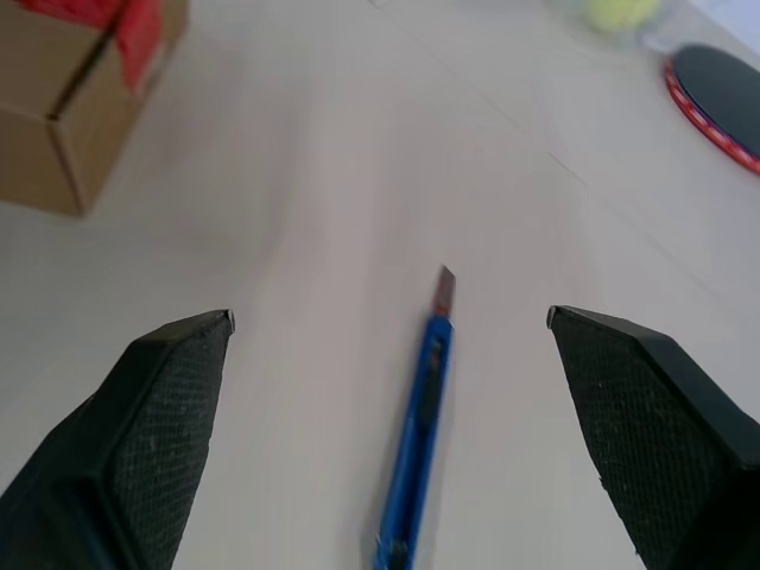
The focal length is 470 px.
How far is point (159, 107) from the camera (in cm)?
24.4
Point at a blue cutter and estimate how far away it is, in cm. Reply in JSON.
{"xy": [415, 429], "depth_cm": 18.9}
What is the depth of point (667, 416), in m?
0.065
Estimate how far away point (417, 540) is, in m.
0.173
